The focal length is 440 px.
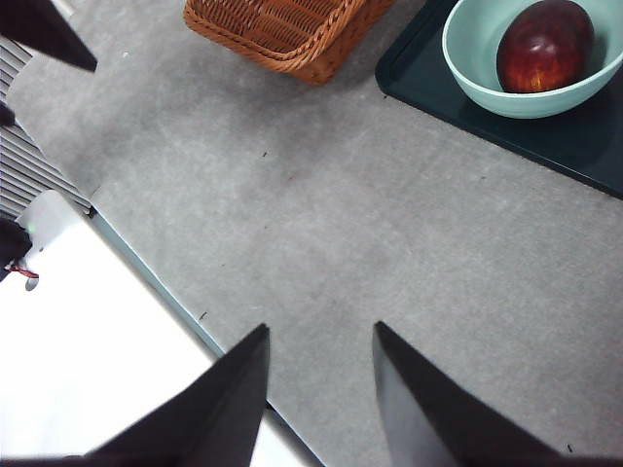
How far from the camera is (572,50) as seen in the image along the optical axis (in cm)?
28.2

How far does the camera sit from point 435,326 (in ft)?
0.972

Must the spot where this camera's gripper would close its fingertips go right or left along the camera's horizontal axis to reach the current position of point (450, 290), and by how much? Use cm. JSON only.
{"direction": "right", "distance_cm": 8.9}

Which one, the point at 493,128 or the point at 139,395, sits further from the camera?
the point at 139,395

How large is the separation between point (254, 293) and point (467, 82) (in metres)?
0.223

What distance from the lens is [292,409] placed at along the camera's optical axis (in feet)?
1.022

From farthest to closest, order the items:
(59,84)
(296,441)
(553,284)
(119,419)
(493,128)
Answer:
(59,84) → (119,419) → (493,128) → (296,441) → (553,284)

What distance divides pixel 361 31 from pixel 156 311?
31.7 cm

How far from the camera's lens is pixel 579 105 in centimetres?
31.6

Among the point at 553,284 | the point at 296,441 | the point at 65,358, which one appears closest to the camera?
the point at 553,284

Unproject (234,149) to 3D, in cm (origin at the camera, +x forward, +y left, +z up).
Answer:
(43.3, 8.4, 8.2)

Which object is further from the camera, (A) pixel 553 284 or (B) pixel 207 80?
(B) pixel 207 80

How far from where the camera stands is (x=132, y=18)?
0.600 meters

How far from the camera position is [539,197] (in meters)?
0.303

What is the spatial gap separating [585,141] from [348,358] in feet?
0.731

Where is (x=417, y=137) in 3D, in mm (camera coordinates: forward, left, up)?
(359, -80, 77)

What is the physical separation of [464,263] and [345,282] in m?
0.088

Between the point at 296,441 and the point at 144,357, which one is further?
the point at 144,357

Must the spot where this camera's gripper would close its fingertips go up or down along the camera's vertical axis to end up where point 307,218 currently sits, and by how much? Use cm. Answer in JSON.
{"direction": "up", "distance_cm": 4.1}

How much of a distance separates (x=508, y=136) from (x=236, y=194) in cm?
23.6

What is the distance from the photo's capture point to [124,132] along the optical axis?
1.669 ft

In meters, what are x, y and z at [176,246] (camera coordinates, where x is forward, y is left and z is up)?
(0.412, 0.134, -0.014)

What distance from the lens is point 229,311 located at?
362mm

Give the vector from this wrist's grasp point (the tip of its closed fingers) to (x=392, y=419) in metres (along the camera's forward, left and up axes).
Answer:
(-0.023, -0.016, -0.013)

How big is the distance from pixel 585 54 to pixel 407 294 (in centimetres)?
19.6

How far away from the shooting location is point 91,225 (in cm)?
47.4

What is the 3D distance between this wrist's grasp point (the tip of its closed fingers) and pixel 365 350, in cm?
19.5
